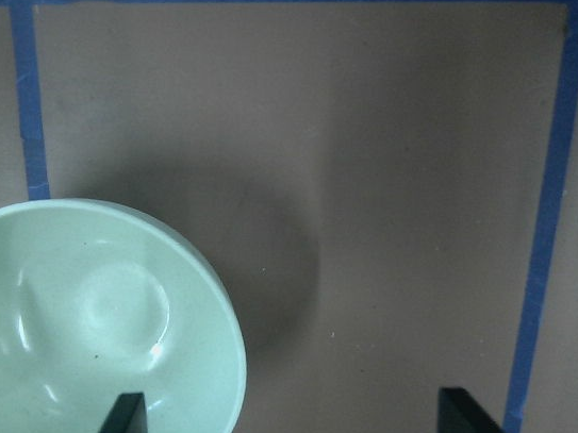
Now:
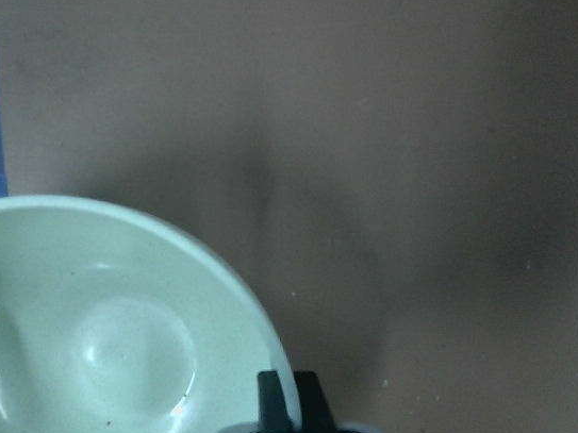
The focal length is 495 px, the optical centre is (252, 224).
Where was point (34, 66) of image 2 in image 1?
[69, 103]
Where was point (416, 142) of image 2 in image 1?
[351, 157]
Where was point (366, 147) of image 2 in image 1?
[315, 161]
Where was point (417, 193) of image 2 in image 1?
[353, 194]
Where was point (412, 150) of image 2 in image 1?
[348, 163]
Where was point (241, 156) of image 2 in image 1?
[223, 169]
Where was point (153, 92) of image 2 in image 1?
[158, 122]
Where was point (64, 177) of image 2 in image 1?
[92, 184]
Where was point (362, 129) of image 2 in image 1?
[311, 148]
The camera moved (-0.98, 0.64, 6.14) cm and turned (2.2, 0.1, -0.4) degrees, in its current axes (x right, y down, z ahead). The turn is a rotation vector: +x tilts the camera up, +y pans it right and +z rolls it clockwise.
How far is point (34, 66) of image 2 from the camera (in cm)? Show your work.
Same point in image 1: (69, 103)
Lens distortion: small
Corrected for the turn = (69, 103) rotated by (-2.2, -0.1, 0.4) degrees = (70, 122)
Parallax in y = 122 - 66 = 56 px
Pixels from centre = 122 - 224 = -102 px
Depth = (focal length * move down - pixels from centre * move ahead) / parallax = (495 * 0.64 - (-102) * 6.14) / 56 = (316.8 - (-626.28)) / 56 = 943.08 / 56 = 16.8 cm
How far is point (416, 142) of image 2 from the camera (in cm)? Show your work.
Same point in image 1: (351, 157)
Lens distortion: small
Corrected for the turn = (351, 157) rotated by (-2.2, -0.1, 0.4) degrees = (350, 177)
Parallax in x = 350 - 416 = -66 px
Pixels from centre = 350 - 252 = 98 px
Depth = (focal length * move right - pixels from centre * move ahead) / parallax = (495 * (-0.98) - 98 * 6.14) / (-66) = (-485.1 - 601.72) / (-66) = -1086.82 / (-66) = 16.5 cm
